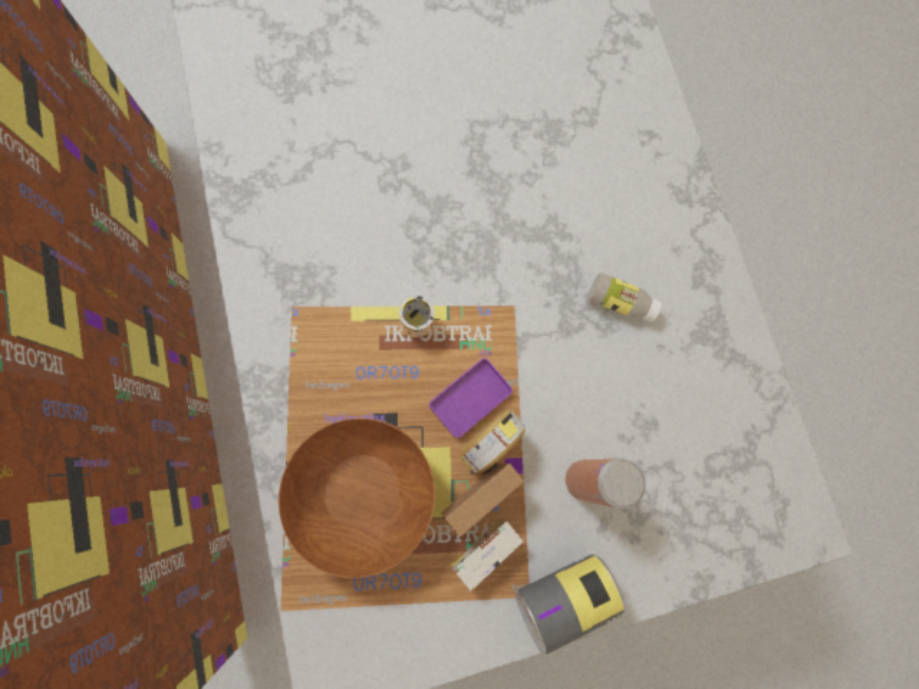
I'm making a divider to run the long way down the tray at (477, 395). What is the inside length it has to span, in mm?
95
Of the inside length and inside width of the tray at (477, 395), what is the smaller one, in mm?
56
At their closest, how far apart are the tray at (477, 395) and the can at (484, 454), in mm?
11
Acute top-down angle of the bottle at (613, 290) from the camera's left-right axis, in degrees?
22
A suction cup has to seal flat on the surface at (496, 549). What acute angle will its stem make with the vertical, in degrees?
0
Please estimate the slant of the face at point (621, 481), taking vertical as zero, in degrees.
90
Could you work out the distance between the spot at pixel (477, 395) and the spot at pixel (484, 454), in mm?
109
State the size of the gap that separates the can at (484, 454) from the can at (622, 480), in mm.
80
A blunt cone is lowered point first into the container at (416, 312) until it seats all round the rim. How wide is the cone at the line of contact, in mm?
36
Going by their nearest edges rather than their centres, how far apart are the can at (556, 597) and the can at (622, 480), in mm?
59
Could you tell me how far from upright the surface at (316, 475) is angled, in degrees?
52
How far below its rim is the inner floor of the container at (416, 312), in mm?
45
